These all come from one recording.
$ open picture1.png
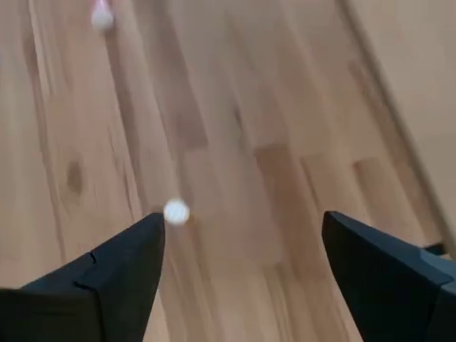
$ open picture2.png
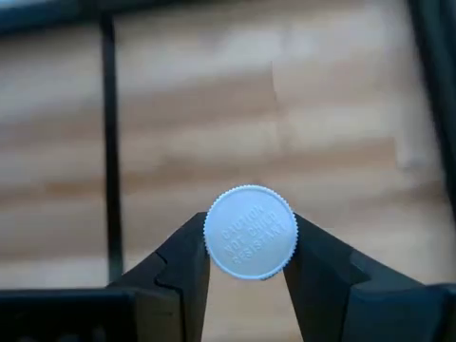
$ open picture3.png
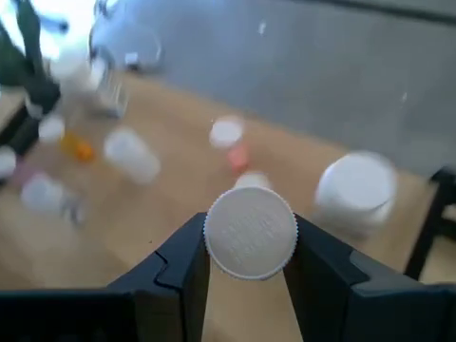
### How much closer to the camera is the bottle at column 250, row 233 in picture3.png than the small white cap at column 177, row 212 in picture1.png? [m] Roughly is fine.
0.24

